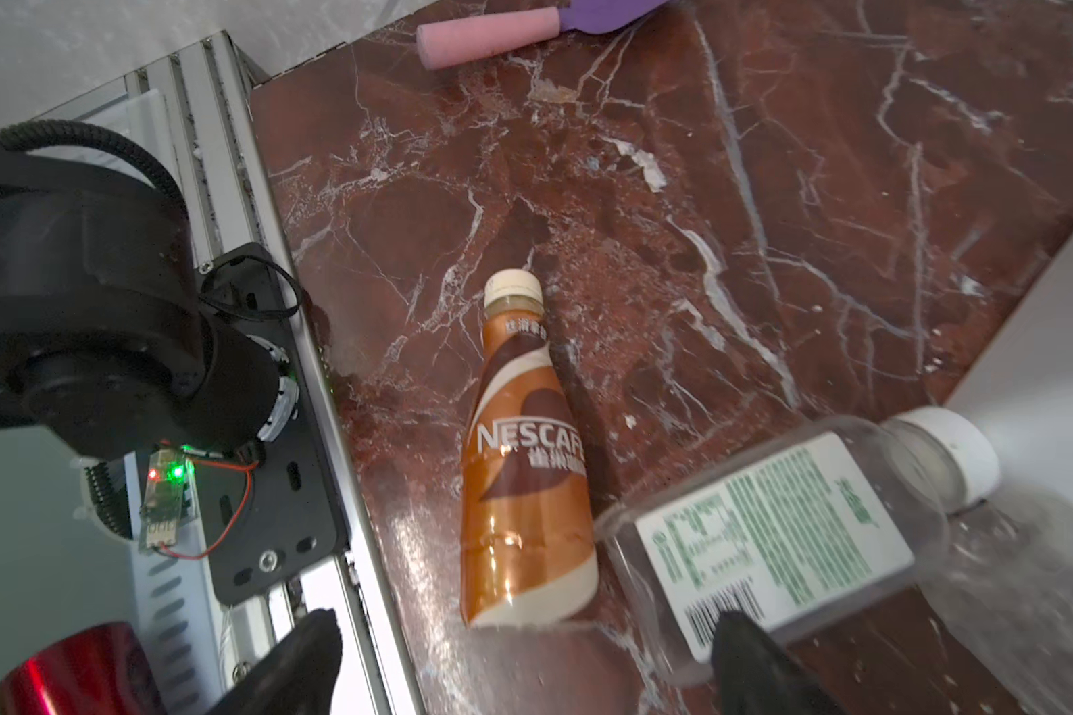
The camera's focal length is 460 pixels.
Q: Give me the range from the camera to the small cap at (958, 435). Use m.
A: Approximately 0.187 metres.
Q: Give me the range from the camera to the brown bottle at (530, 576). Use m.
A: Approximately 0.167 metres.
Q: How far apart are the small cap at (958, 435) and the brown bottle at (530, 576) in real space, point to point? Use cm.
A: Approximately 18.3 centimetres.
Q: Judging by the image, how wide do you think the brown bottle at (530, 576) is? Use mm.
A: Looks like 52 millimetres.
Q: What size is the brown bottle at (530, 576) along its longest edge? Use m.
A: Looks like 0.158 metres.
